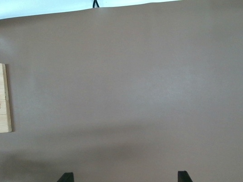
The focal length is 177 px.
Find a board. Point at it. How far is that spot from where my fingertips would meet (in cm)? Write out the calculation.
Where the fingertips would meet: pixel (126, 174), depth: about 16.4 cm
Board: pixel (1, 98), depth: about 60.6 cm
Forward = object depth - fingertip depth = 60.6 - 16.4 = 44.2 cm
Right of the fingertips: about -46.7 cm
Down from the fingertips: about -10.1 cm
Distance = sqrt(forward^2 + right^2 + down^2) = sqrt(44.2^2 + (-46.7)^2 + (-10.1)^2) = 65.1 cm
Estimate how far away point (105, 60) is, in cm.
60.9
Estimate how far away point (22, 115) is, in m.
0.620
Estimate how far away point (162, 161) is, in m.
0.608
